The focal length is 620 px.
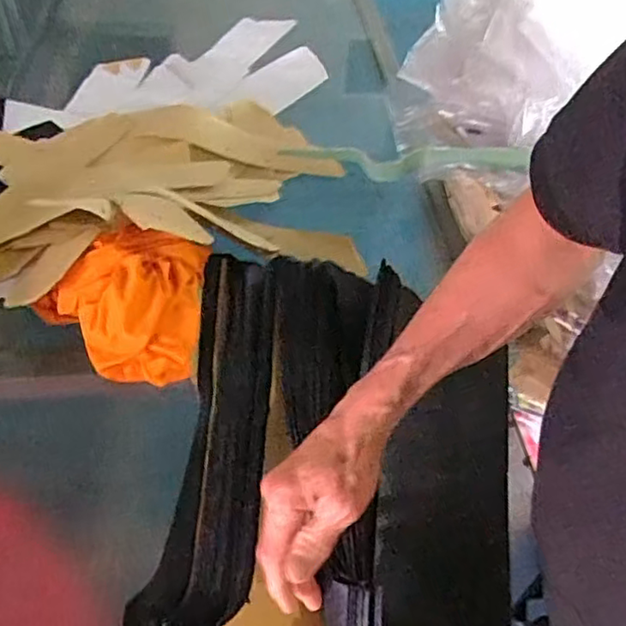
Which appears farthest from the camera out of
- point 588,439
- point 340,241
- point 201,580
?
point 340,241

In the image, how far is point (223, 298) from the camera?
663mm

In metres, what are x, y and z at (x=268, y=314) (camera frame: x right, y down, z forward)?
(-0.047, 0.001, 0.657)

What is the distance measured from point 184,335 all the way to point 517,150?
1.293 ft

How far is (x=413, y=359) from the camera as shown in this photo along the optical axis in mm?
425

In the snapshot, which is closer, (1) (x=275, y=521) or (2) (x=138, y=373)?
(1) (x=275, y=521)

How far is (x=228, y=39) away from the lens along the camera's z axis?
103.6cm

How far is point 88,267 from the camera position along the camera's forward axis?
609mm

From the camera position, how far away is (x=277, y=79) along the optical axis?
39.80 inches

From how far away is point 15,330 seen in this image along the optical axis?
65.2 centimetres

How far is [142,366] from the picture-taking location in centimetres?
60.6

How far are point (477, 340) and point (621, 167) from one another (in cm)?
15.5

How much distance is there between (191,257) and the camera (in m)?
0.65

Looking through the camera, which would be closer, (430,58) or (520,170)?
(520,170)

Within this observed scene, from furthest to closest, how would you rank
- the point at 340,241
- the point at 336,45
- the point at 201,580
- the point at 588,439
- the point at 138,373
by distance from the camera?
the point at 336,45, the point at 340,241, the point at 138,373, the point at 201,580, the point at 588,439

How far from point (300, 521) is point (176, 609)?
13.5 centimetres

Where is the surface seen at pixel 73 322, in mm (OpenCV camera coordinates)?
(-253, 10, 651)

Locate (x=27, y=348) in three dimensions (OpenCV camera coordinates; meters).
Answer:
(-0.297, 0.037, 0.639)

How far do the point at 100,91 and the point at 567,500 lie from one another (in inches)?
33.95

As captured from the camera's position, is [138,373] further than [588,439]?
Yes

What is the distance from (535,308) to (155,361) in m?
0.35

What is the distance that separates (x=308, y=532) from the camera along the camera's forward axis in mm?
401

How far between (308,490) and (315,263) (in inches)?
13.51
